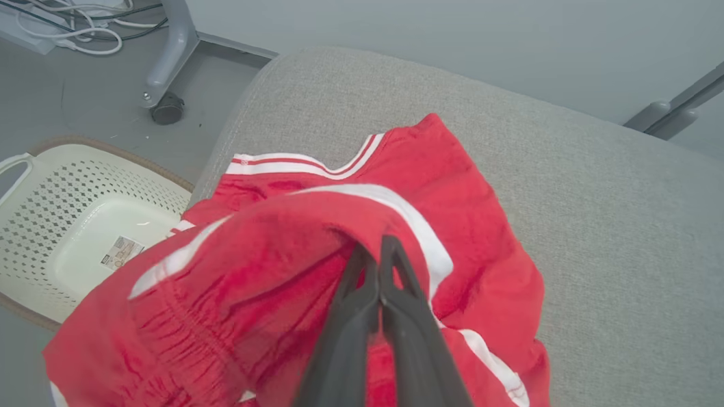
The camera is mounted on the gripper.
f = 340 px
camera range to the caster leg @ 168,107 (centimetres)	69.2
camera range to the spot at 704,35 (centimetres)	45.9
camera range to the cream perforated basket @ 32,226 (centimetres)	53.1
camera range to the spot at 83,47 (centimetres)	77.0
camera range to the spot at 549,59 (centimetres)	56.1
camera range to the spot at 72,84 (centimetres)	72.9
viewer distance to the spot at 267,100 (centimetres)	33.0
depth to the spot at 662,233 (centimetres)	28.8
